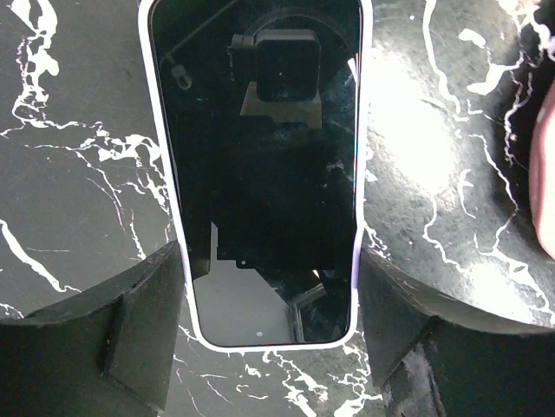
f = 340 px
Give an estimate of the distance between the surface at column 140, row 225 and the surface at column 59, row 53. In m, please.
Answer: approximately 0.088 m
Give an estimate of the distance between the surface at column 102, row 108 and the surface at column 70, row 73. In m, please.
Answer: approximately 0.019 m
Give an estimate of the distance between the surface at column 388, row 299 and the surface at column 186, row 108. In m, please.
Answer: approximately 0.093 m
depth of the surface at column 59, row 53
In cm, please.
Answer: approximately 15.0 cm
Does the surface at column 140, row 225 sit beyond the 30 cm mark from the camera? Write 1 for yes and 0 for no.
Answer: 0
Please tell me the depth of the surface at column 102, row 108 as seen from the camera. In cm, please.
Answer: approximately 15.9 cm
